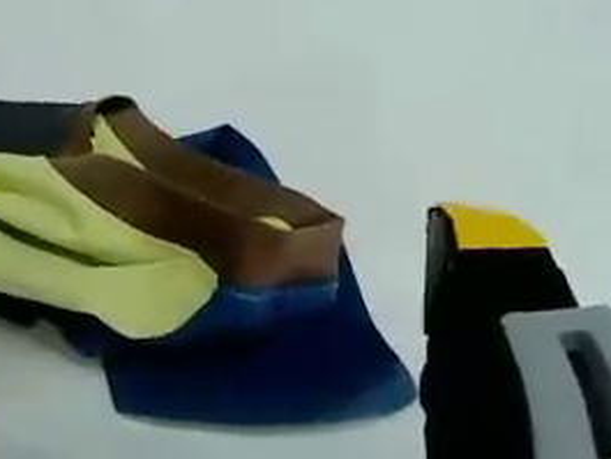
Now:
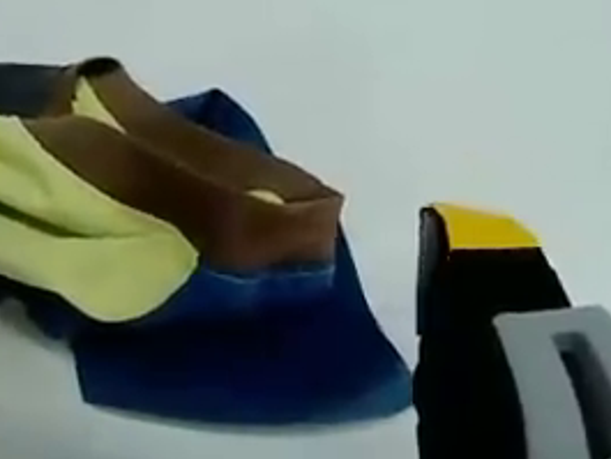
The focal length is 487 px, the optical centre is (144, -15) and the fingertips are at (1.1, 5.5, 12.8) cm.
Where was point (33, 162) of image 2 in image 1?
[61, 198]
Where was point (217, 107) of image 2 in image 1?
[228, 141]
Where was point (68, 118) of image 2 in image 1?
[88, 156]
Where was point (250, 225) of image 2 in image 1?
[261, 249]
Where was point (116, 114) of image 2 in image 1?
[133, 150]
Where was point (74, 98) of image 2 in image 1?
[93, 134]
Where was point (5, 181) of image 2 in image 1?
[37, 216]
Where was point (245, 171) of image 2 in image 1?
[255, 200]
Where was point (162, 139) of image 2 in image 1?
[178, 173]
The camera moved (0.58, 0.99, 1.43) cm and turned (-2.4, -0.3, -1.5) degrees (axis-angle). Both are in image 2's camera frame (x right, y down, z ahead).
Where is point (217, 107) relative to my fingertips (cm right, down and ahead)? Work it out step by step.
Match in image 1: (228, 141)
Lens distortion: too large to triangulate
Depth ≈ 17.4 cm
Right of the camera ≈ 2.7 cm
Down from the camera ≈ 4.5 cm
Offset = (right, down, depth) - fingertips = (2.7, 4.5, 17.4) - (1.1, 5.5, 12.8) = (1.6, -1.0, 4.6) cm
Between the fingers? no
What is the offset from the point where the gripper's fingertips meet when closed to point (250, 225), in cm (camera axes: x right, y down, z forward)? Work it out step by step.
Match in image 1: (261, 249)
Lens distortion: too large to triangulate
Depth ≈ 10.9 cm
Right of the camera ≈ 2.6 cm
Down from the camera ≈ 6.0 cm
Offset = (right, down, depth) - fingertips = (2.6, 6.0, 10.9) - (1.1, 5.5, 12.8) = (1.5, 0.5, -1.9) cm
Between the fingers? yes
